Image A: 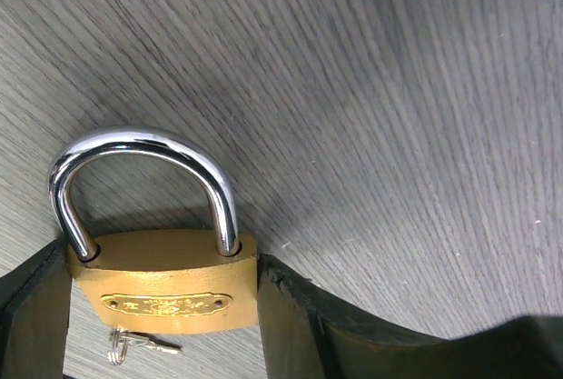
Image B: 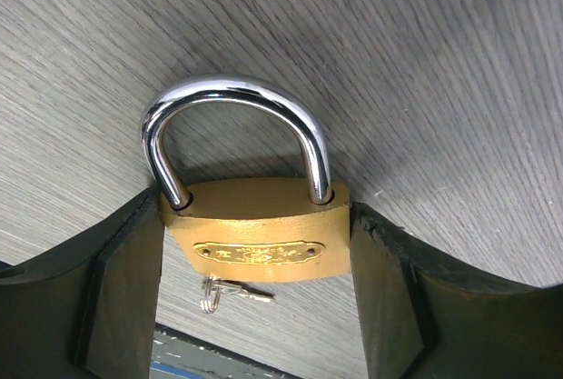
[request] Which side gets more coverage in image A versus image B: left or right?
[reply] Right
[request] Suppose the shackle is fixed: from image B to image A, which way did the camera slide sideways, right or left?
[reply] Right
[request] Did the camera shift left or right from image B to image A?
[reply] Right
